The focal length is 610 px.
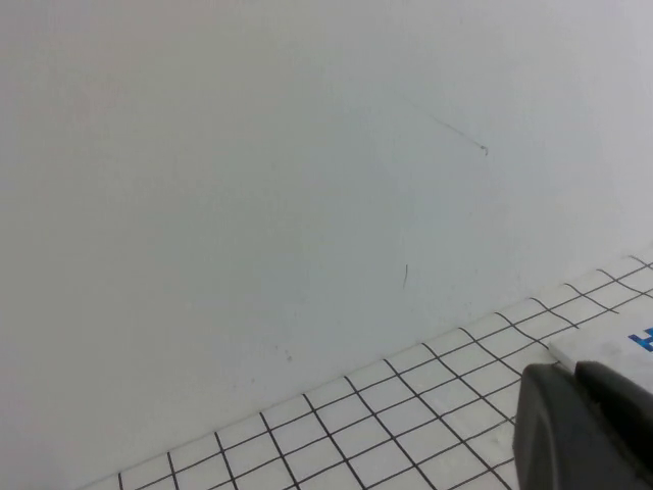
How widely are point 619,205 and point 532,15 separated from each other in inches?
10.61

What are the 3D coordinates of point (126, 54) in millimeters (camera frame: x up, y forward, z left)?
(150, 469, 149)

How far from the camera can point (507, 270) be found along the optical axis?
71.2 cm

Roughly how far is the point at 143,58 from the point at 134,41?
1.4 centimetres

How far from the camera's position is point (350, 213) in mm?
604

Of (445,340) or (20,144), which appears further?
(445,340)

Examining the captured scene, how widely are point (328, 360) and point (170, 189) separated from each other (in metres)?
0.259

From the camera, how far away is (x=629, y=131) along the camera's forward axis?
0.697m

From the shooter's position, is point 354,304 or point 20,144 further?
point 354,304

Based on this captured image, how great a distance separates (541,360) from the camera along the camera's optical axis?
66.4 centimetres

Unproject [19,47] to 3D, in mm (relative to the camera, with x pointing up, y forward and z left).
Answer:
(146, 440, 215)

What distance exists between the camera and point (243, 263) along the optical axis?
1.902 ft

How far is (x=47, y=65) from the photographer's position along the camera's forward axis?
0.452 metres

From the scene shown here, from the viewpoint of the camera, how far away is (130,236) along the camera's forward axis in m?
0.527

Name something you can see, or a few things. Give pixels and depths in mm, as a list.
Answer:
- book (611, 348): 649 mm

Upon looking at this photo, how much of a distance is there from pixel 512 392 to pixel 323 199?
0.273 metres

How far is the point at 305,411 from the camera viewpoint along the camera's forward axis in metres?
0.662
